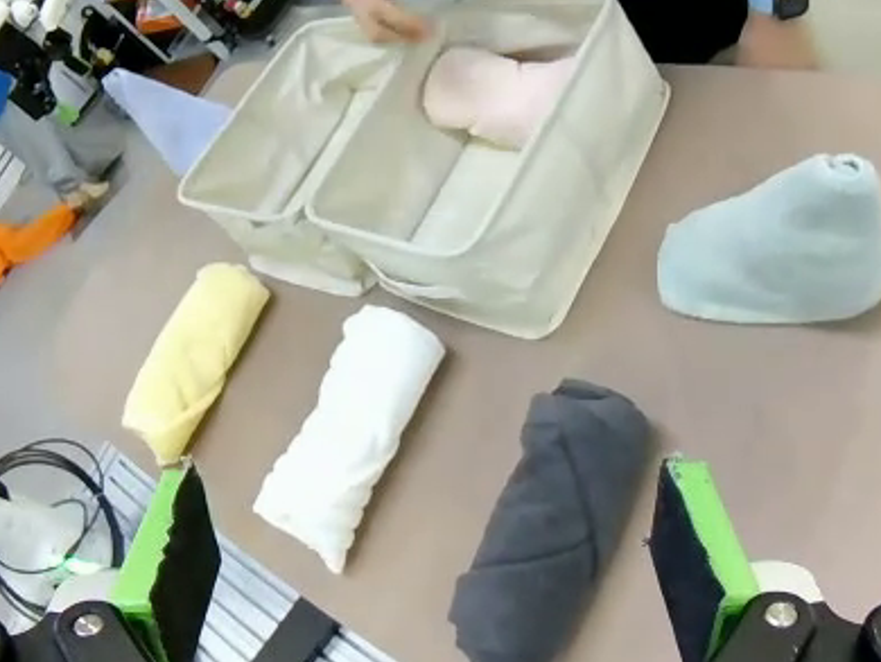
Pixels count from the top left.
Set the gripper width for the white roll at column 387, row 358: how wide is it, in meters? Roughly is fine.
0.08 meters
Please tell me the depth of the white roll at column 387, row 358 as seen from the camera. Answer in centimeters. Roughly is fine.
67 centimeters
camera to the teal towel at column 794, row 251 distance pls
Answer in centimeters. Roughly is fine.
47 centimeters
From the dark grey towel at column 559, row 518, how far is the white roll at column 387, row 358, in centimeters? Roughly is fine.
22 centimeters
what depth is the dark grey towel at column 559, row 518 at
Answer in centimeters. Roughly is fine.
52 centimeters
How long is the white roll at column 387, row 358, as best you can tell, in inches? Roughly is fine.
8 inches
